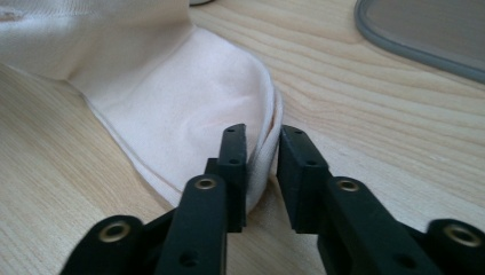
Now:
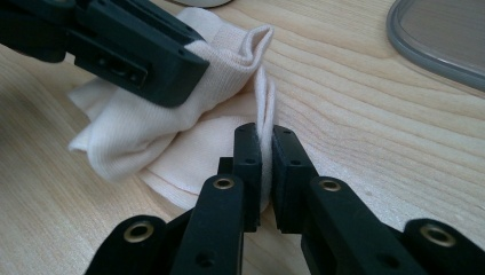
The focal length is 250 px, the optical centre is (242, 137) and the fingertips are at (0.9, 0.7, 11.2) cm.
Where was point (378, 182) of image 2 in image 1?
[350, 144]
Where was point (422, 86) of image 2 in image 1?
[385, 65]
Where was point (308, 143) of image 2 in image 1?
[290, 116]
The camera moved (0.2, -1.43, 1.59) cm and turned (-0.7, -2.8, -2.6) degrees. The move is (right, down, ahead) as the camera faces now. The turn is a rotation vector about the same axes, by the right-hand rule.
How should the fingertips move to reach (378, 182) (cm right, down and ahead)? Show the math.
Same point in image 1: (350, 144)
Lens distortion: small
Corrected for the turn = (350, 144) rotated by (0.7, 2.8, 2.6) degrees = (364, 146)
Parallax in y = 146 - 182 = -36 px
Pixels from centre = 146 - 137 = 9 px
Depth = (focal length × move down - pixels from centre × move ahead) / parallax = (250 × (-1.43) - 9 × 1.59) / (-36) = (-357.5 - 14.31) / (-36) = -371.81 / (-36) = 10.3 cm
Right of the camera = (x - centre x) × depth / focal length = (378 - 242) × 10.3 / 250 = 5.6 cm
Down from the camera = (y - centre y) × depth / focal length = (182 - 137) × 10.3 / 250 = 1.9 cm
From the fingertips = (right, down, depth) - fingertips = (5.6, 1.9, 10.3) - (0.9, 0.7, 11.2) = (4.7, 1.2, -0.9) cm
Between the fingers? maybe
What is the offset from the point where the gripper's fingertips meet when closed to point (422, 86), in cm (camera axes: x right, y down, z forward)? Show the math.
Same point in image 1: (385, 65)
Lens distortion: small
Corrected for the turn = (385, 65) rotated by (0.7, 2.8, 2.6) degrees = (406, 67)
Parallax in y = 67 - 86 = -19 px
Pixels from centre = 67 - 137 = -70 px
Depth = (focal length × move down - pixels from centre × move ahead) / parallax = (250 × (-1.43) - (-70) × 1.59) / (-19) = (-357.5 - (-111.3)) / (-19) = -246.2 / (-19) = 13.0 cm
Right of the camera = (x - centre x) × depth / focal length = (422 - 242) × 13.0 / 250 = 9.4 cm
Down from the camera = (y - centre y) × depth / focal length = (86 - 137) × 13.0 / 250 = -2.7 cm
From the fingertips = (right, down, depth) - fingertips = (9.4, -2.7, 13.0) - (0.9, 0.7, 11.2) = (8.5, -3.4, 1.8) cm
Between the fingers? no
